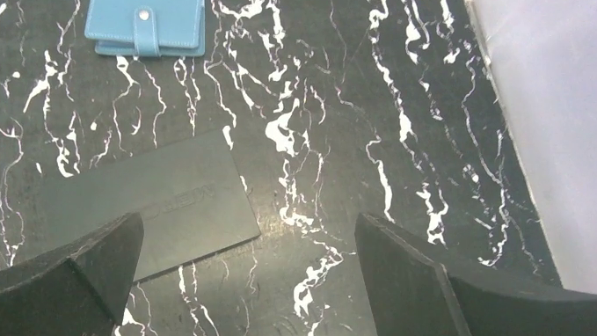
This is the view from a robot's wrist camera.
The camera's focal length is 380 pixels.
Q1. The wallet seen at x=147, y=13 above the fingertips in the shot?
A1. yes

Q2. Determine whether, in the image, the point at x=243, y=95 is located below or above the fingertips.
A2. above

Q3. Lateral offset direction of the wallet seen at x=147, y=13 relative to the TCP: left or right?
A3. left

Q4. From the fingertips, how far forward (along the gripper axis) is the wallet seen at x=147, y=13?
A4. 0.26 meters

